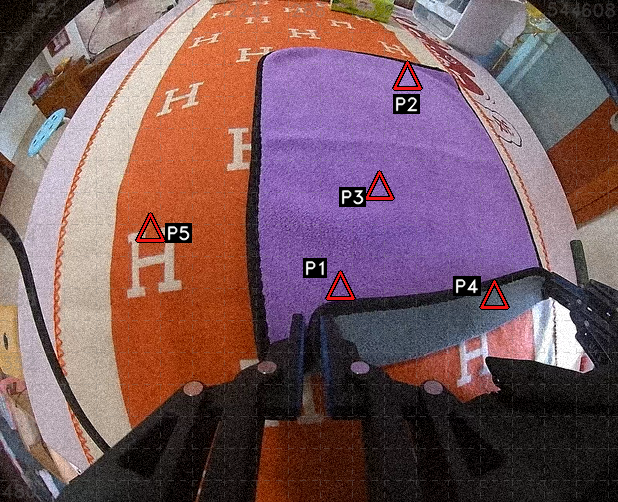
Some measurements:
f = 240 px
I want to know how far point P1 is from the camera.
about 14.2 cm
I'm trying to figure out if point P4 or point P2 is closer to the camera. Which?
point P4
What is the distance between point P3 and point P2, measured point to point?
about 21.1 cm
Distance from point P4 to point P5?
about 26.8 cm
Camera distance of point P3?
about 16.5 cm
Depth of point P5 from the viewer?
about 14.2 cm
